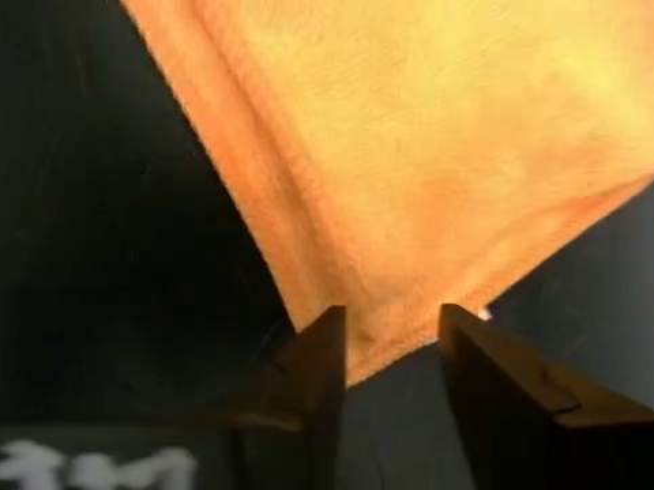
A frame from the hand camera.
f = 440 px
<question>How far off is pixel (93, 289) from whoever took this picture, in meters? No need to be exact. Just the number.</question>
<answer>0.10</answer>
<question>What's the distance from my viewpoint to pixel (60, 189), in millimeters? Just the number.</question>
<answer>99</answer>
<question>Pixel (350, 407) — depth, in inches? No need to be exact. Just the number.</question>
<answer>5</answer>
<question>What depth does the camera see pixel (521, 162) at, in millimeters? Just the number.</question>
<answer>129</answer>
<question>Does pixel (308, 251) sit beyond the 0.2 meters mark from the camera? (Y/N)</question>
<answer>N</answer>
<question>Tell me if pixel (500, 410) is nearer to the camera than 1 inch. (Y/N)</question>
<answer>N</answer>
